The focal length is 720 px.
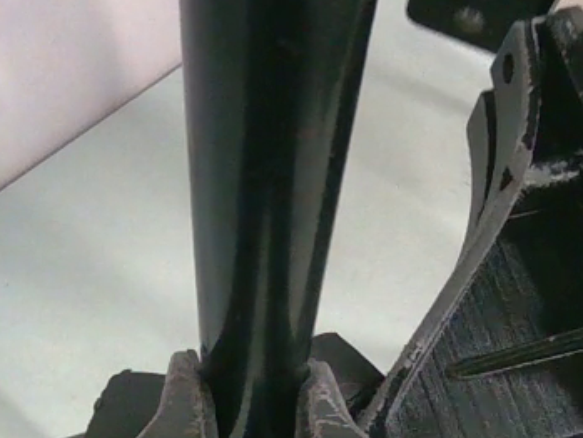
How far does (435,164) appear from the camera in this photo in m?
0.569

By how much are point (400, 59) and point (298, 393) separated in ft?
1.860

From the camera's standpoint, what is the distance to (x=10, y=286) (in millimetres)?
466

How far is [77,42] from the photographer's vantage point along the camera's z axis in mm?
516

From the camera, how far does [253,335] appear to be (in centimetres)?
9.7

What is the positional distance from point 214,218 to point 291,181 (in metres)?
0.011

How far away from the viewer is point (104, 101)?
0.567m

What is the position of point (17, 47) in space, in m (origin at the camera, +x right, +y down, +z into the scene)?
(-0.179, -0.111, 0.477)

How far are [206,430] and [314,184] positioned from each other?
4.1cm

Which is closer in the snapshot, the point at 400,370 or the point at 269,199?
the point at 269,199

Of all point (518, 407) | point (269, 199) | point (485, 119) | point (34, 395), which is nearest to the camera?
point (269, 199)

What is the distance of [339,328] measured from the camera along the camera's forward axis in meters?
0.466

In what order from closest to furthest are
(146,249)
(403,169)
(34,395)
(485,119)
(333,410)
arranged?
(333,410) < (485,119) < (34,395) < (146,249) < (403,169)

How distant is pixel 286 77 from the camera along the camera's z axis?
69mm

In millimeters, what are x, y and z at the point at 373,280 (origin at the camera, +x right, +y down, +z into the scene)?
(56, 42, 493)

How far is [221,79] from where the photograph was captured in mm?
70

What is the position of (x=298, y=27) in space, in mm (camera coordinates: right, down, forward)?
(1, -17, 65)

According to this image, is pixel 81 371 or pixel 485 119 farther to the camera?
pixel 81 371

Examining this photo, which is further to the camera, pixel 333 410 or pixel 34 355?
pixel 34 355

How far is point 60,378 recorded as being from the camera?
0.427 meters

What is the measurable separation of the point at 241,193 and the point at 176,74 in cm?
54.9

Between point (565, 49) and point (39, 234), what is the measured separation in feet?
1.339

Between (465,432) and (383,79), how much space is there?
51.3 centimetres
